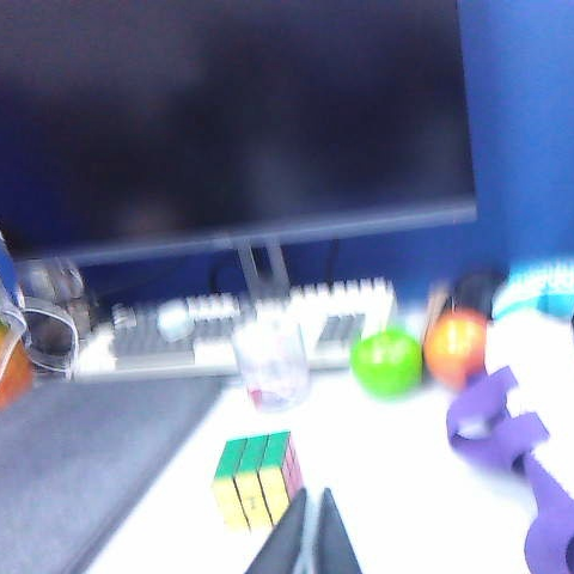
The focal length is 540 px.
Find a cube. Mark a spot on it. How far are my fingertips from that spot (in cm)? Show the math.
Where the fingertips would meet: at (313, 497), depth ~ 9.6 cm
Cube: at (257, 477), depth ~ 42.2 cm
Ahead = object depth - fingertip depth = 42.2 - 9.6 = 32.6 cm
Right of the fingertips ~ -7.4 cm
Down from the fingertips ~ 11.2 cm
Total distance = sqrt(ahead**2 + right**2 + down**2) = sqrt(32.6**2 + (-7.4)**2 + 11.2**2) = 35.3 cm
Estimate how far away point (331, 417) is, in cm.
57.6
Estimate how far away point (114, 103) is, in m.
0.617
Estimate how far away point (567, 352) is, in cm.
49.3
